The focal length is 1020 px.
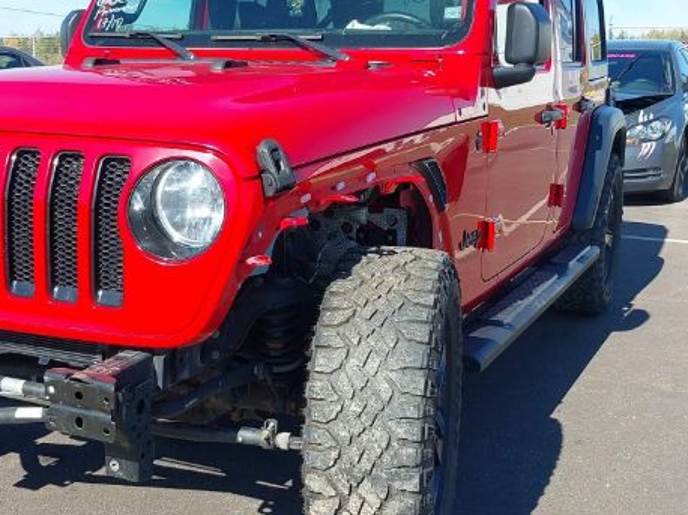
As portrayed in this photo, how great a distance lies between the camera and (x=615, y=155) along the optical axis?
6.54 meters

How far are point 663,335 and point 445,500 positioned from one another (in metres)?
3.24

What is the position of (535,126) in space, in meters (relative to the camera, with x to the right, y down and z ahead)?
(0.86, -0.59, 4.72)

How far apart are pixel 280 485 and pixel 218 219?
1466mm

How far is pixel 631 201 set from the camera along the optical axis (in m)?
11.3

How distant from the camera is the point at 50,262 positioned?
264 centimetres

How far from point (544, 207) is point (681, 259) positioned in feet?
10.9

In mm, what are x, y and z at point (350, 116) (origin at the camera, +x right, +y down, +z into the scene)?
(18, -409, 2973)

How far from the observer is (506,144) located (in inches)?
168

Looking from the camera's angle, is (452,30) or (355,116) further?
(452,30)

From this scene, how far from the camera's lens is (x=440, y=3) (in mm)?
3995

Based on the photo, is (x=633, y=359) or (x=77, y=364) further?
(x=633, y=359)

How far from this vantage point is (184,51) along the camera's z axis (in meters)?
3.91

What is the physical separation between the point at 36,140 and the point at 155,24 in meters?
1.74

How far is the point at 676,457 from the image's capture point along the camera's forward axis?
4.12m

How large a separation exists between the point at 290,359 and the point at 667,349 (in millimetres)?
3142

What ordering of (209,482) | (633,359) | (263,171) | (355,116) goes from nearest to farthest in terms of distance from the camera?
1. (263,171)
2. (355,116)
3. (209,482)
4. (633,359)

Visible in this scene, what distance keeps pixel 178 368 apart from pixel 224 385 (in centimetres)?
24

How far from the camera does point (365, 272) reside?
2914 mm

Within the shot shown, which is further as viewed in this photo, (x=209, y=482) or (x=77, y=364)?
(x=209, y=482)

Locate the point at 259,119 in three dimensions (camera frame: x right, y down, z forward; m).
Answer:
(-0.22, -0.36, 2.64)

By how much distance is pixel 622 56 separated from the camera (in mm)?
11864

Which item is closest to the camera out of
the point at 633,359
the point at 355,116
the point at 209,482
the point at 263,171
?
the point at 263,171
